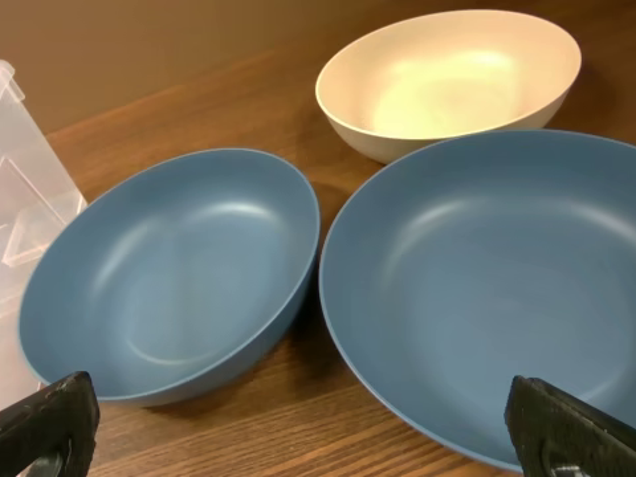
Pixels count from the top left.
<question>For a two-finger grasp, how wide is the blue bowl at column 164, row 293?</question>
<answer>19.1 centimeters</answer>
